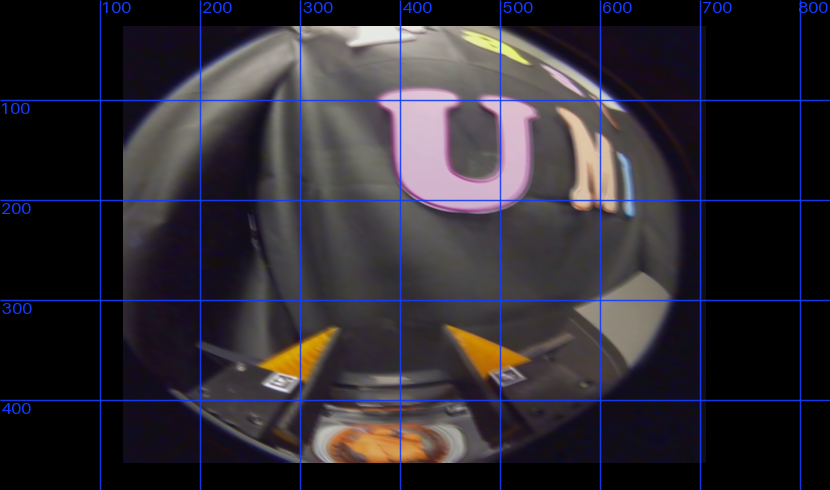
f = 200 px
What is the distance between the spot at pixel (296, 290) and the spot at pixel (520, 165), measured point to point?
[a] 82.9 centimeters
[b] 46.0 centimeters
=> b
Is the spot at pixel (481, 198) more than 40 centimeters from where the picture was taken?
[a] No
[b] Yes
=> a
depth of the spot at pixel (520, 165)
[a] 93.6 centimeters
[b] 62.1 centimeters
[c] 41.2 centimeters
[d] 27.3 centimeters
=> d
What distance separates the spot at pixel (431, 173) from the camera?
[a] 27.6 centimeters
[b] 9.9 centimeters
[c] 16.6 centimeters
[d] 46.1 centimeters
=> a
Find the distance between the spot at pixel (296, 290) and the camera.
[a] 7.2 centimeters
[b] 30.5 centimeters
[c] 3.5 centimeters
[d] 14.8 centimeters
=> b
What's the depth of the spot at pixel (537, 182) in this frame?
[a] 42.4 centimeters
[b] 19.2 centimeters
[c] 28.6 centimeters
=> c
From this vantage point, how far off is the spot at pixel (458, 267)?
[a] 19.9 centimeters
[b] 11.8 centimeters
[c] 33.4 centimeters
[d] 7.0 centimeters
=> c
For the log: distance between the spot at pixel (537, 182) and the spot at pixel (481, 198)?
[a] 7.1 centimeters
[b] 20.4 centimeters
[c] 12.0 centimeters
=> c
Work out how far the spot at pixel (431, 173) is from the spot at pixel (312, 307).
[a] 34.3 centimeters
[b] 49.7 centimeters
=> a
